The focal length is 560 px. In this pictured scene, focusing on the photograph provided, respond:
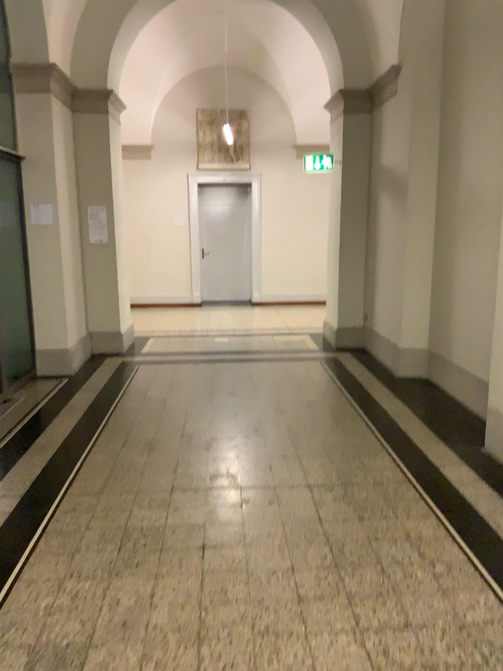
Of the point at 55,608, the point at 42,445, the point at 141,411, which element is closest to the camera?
the point at 55,608

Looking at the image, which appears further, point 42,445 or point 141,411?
point 141,411

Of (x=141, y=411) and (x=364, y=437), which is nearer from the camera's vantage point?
(x=364, y=437)

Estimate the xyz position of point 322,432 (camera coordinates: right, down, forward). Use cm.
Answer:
(53, 77, 412)

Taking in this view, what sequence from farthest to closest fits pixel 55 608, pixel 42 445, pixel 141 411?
pixel 141 411, pixel 42 445, pixel 55 608

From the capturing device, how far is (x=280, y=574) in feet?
8.06

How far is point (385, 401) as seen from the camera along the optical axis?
4605 mm

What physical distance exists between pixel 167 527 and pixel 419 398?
9.07 ft

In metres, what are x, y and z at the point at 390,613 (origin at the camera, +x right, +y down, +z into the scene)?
(0.55, 1.12, 2.20)

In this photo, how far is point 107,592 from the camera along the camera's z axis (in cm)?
234

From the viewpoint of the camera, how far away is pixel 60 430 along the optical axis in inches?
162

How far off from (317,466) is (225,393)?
1.56 meters

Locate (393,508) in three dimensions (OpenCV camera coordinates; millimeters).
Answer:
(771, 975, 3035)

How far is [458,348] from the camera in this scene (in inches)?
190

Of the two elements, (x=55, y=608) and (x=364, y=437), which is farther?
(x=364, y=437)

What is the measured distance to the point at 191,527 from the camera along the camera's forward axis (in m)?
2.85

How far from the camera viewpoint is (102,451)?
12.5 ft

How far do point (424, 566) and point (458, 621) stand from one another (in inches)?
13.9

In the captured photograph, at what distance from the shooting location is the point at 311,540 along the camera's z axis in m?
2.72

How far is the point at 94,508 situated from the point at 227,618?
1.16 meters

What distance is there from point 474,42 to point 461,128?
0.64 meters

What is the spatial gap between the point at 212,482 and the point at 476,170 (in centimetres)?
312

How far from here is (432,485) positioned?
134 inches
